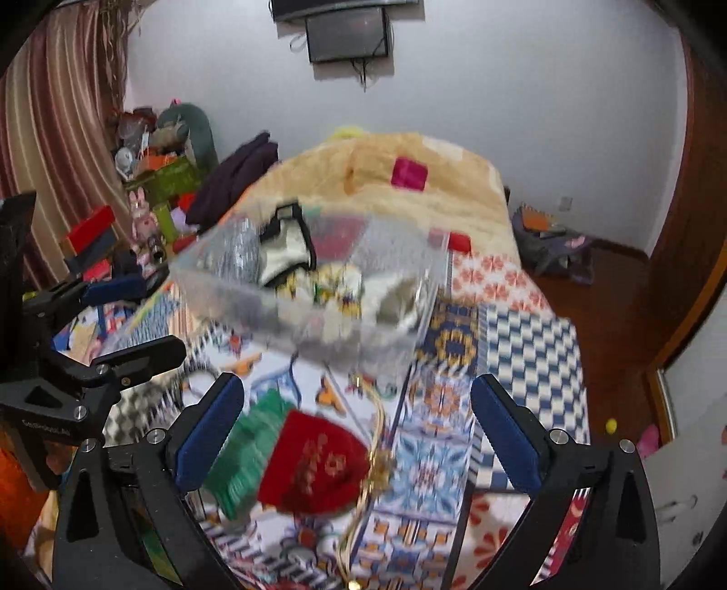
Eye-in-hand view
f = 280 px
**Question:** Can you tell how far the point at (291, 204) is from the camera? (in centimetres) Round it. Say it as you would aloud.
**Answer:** Thirty-one centimetres

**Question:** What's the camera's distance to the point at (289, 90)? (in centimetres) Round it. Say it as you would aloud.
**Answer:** One hundred twenty centimetres

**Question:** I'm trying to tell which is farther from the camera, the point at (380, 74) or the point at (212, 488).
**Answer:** The point at (380, 74)

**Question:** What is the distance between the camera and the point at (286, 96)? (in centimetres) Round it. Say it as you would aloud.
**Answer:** One hundred twenty-three centimetres

